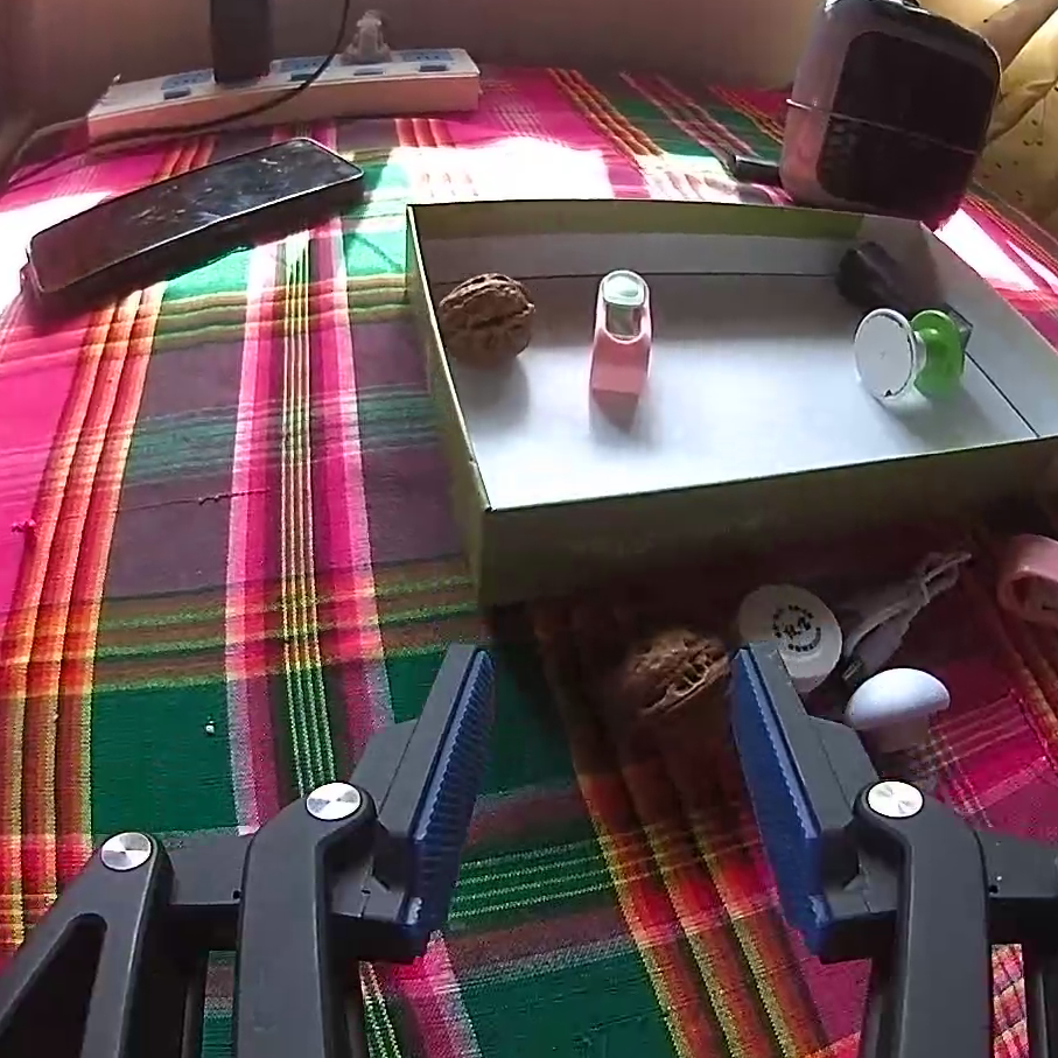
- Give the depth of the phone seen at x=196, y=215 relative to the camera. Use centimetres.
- 26.0 cm
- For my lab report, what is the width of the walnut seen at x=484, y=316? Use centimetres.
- 3.0 cm
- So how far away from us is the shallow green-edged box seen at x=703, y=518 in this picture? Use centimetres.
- 17.0 cm
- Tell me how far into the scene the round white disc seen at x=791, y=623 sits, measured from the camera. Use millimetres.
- 164 mm
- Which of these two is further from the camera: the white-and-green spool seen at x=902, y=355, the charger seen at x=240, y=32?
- the charger
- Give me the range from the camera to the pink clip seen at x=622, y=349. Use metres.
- 0.220 m
